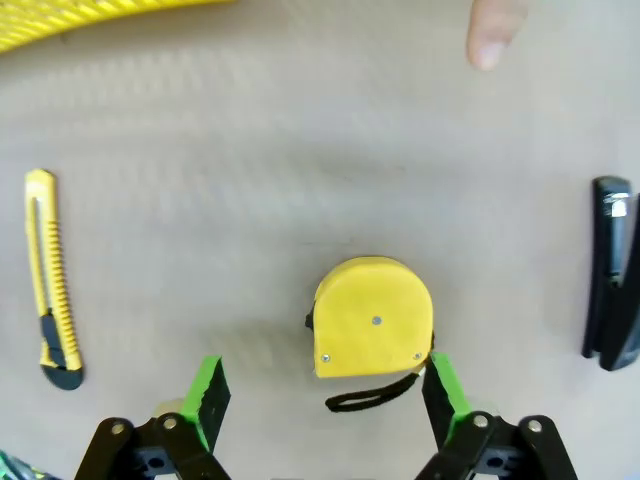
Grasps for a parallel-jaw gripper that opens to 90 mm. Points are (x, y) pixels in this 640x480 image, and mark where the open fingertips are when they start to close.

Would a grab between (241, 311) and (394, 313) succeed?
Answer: No

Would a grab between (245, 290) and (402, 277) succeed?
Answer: No

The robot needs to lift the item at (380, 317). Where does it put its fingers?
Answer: [[292, 313], [443, 306]]

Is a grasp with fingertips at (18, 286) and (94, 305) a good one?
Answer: Yes

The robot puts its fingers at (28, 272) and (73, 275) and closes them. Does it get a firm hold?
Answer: Yes

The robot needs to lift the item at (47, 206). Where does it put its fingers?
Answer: [[28, 281], [77, 291]]

